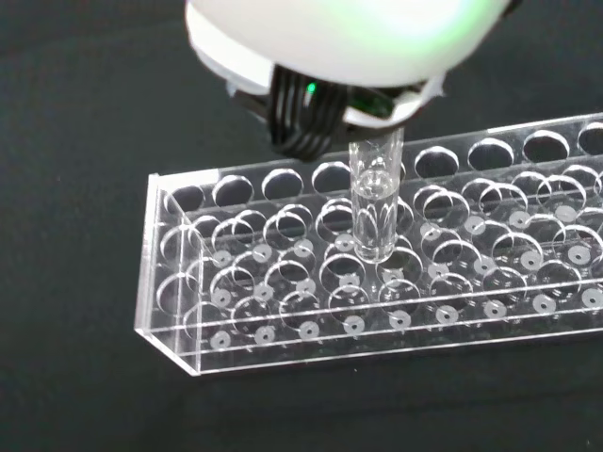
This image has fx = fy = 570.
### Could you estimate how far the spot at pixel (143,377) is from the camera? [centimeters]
roughly 30.9cm

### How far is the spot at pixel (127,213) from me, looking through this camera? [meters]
roughly 0.361m

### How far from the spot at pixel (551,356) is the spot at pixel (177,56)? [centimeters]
roughly 31.4cm

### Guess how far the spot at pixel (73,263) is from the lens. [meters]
roughly 0.350m

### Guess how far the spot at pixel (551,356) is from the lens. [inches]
roughly 11.2in

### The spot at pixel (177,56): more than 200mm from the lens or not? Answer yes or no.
yes

